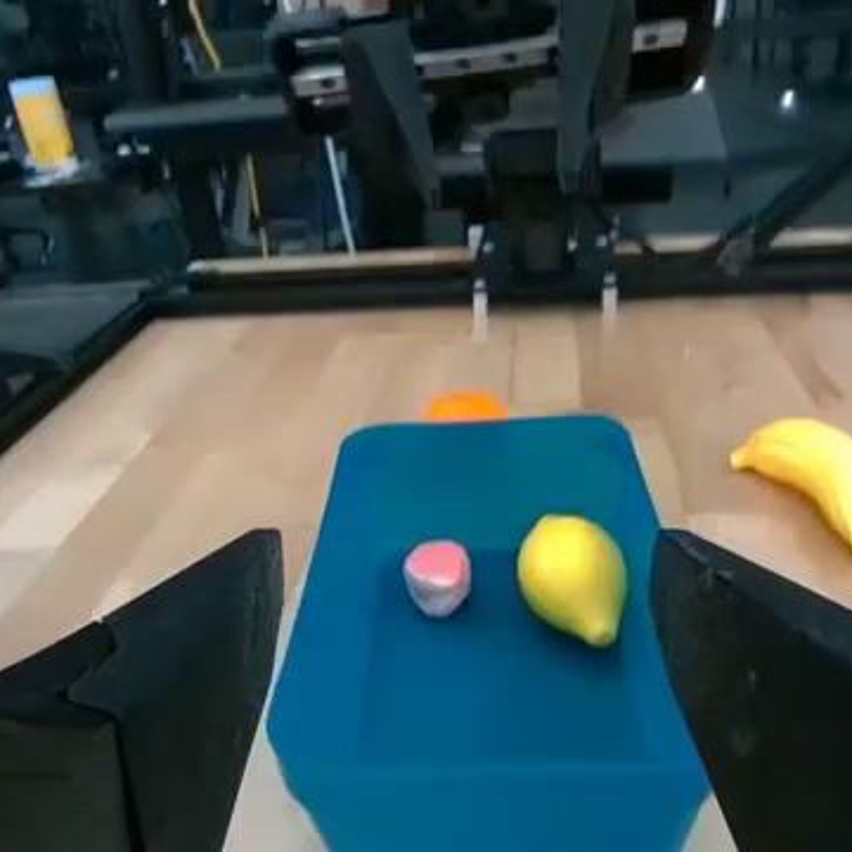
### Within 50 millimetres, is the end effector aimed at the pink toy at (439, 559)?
nope

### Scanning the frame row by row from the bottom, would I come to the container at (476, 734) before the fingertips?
yep

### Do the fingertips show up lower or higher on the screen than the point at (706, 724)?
higher

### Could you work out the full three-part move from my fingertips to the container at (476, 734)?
right: 17 millimetres, down: 143 millimetres and forward: 129 millimetres

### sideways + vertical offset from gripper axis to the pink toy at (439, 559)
right: 5 millimetres and down: 107 millimetres

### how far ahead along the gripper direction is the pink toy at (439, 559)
195 millimetres

